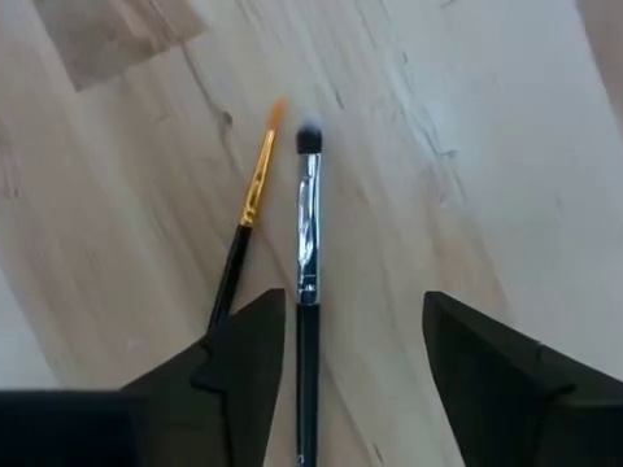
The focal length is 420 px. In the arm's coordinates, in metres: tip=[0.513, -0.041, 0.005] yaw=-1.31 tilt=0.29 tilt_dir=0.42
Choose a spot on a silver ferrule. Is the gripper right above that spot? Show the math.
Silver ferrule: pixel (310, 160)
Where the gripper would land: (354, 297)
Error right in the picture ≈ -0.012 m
Error up in the picture ≈ 0.038 m
Picture right, in the arm's axes = (cos(yaw), sin(yaw)) = (cos(-1.31), sin(-1.31)) = (0.258, -0.966)
Picture up, in the arm's axes = (-sin(yaw), cos(yaw)) = (0.966, 0.258)
Move = error right * picture right + error up * picture up = -0.012 * (0.258, -0.966) + 0.038 * (0.966, 0.258) = (0.034, 0.021) m
Goal = tip + move = (0.513, -0.041) + (0.034, 0.021) = (0.547, -0.020) m
Distance to move = sqrt(0.034^2 + 0.021^2) = 0.040 m
Lined up (within 0.02 m)? 0.040 >= 0.02, so no
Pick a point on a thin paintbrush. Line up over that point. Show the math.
Thin paintbrush: pixel (227, 287)
Where the gripper would land: (354, 297)
Error right in the picture ≈ -0.036 m
Error up in the picture ≈ 0.002 m
Picture right, in the arm's axes = (cos(yaw), sin(yaw)) = (cos(-1.31), sin(-1.31)) = (0.258, -0.966)
Picture up, in the arm's axes = (-sin(yaw), cos(yaw)) = (0.966, 0.258)
Move = error right * picture right + error up * picture up = -0.036 * (0.258, -0.966) + 0.002 * (0.966, 0.258) = (-0.007, 0.035) m
Goal = tip + move = (0.513, -0.041) + (-0.007, 0.035) = (0.506, -0.006) m
Distance to move = sqrt((-0.007)^2 + 0.035^2) = 0.036 m
Lined up already (within 0.02 m)? 0.036 >= 0.02, so no
